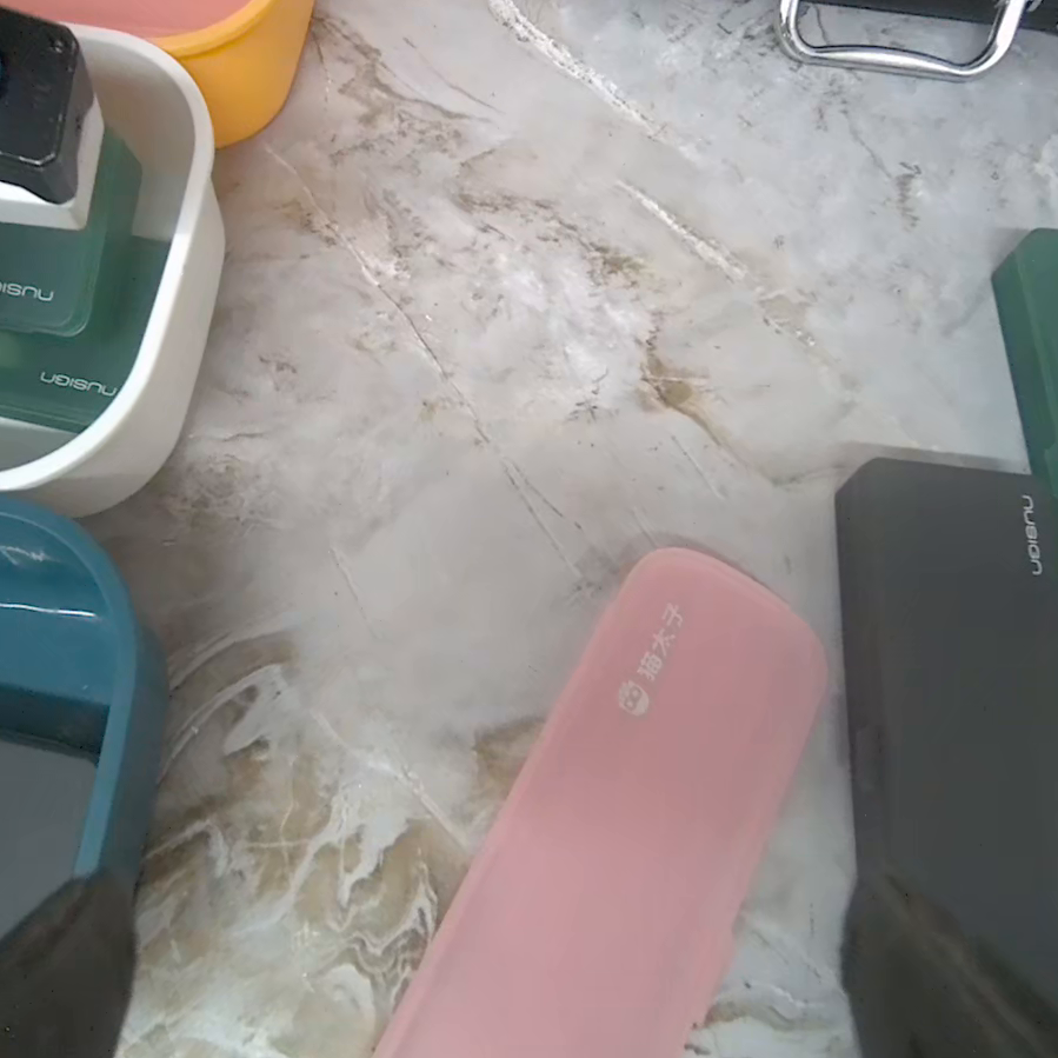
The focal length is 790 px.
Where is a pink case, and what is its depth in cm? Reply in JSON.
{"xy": [601, 866], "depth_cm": 24.4}
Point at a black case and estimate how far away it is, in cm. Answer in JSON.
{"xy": [969, 719], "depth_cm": 25.7}
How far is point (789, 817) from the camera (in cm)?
26.8
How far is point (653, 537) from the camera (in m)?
0.299
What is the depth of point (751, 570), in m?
0.297
